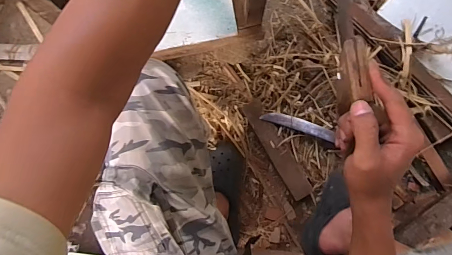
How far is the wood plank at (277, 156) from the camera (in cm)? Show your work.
Endpoints: (247, 103), (305, 196)
Physical size ≈ 29.1 cm
Size in pixels = √((305 - 247)² + (196 - 103)²) = 110 px
Focal length ≈ 330 px
Distance = focal length · physical size / size in pixels = 330 · 29.1 / 110 = 87.3 cm
